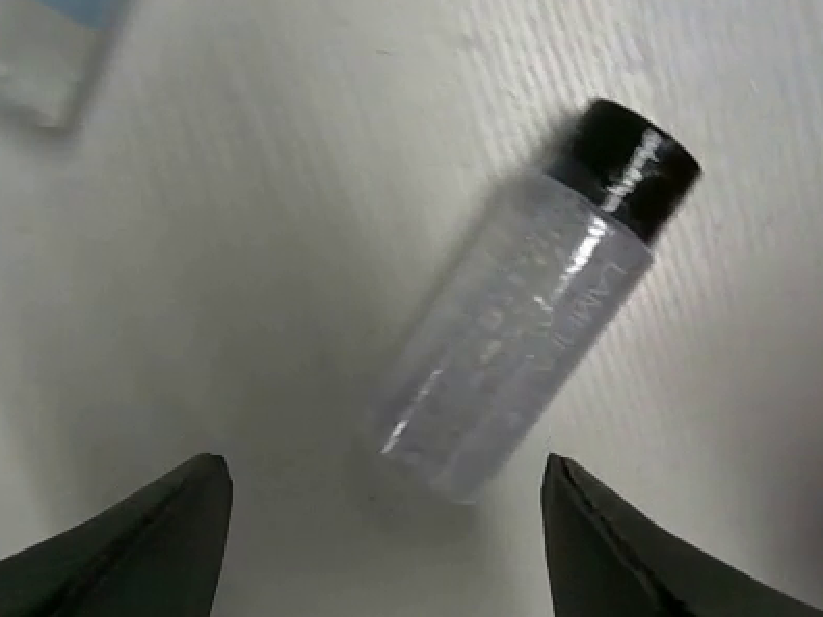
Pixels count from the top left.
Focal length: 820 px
Along whichever side is longest, how long is the black-capped bottle at 533,320 (cm)? Just the number.
Answer:
9.5
Depth to the black-capped bottle at 533,320, please. (Unit: cm) Just the number.
Answer:
18.0
